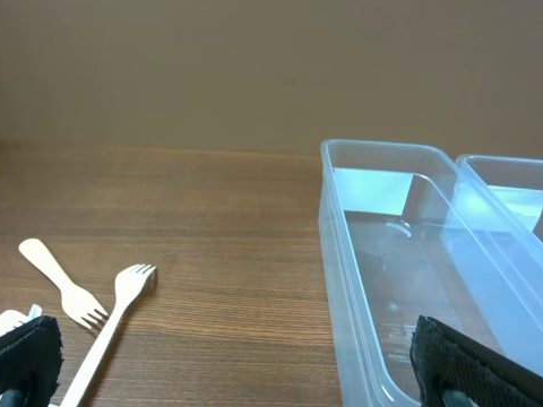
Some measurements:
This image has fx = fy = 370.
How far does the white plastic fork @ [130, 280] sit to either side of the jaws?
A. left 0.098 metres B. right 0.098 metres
A
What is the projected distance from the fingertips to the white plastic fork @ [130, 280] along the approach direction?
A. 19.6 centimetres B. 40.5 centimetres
A
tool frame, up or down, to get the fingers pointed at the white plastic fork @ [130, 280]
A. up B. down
B
